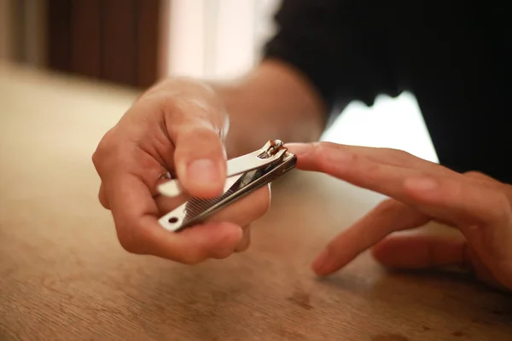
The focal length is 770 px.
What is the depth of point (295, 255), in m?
0.438
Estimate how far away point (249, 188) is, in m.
0.362
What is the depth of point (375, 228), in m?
0.411
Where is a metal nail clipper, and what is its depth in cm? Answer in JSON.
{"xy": [235, 184], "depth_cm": 36.3}
